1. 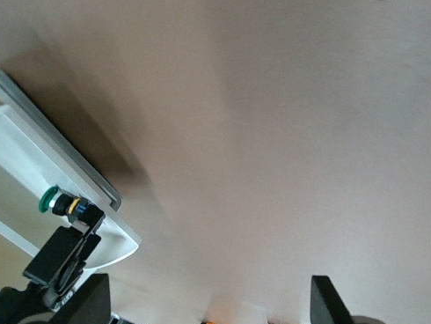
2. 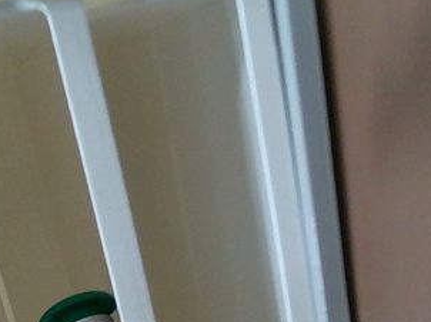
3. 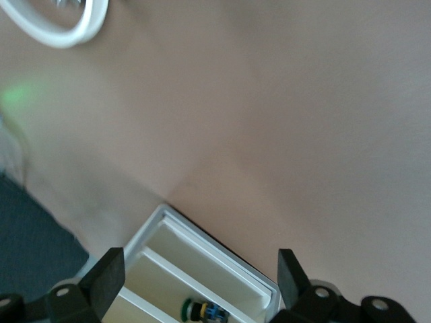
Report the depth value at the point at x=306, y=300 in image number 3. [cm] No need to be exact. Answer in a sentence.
Along the camera's viewing axis, the point at x=306, y=300 in image number 3 is 10 cm out.

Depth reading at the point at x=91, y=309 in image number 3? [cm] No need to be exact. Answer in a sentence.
Along the camera's viewing axis, the point at x=91, y=309 in image number 3 is 9 cm out.

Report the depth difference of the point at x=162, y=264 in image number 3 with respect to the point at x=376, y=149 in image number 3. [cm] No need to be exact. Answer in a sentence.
The point at x=162, y=264 in image number 3 is farther from the camera than the point at x=376, y=149 in image number 3 by 14 cm.

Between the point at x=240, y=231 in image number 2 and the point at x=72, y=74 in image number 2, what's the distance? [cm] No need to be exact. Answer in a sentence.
Taking depth into account, the point at x=240, y=231 in image number 2 and the point at x=72, y=74 in image number 2 are 11 cm apart.

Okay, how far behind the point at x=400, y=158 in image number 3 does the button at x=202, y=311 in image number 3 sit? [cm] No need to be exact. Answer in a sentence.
The front-to-back separation from the point at x=400, y=158 in image number 3 back to the button at x=202, y=311 in image number 3 is 17 cm.

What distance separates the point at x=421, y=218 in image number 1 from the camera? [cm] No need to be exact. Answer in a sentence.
The distance between the lens and the point at x=421, y=218 in image number 1 is 35 cm.

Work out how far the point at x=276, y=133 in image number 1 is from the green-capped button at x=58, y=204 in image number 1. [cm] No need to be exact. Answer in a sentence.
The vector from the point at x=276, y=133 in image number 1 to the green-capped button at x=58, y=204 in image number 1 has a length of 29 cm.

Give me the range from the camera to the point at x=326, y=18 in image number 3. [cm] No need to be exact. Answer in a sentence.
The camera depth at the point at x=326, y=18 in image number 3 is 22 cm.

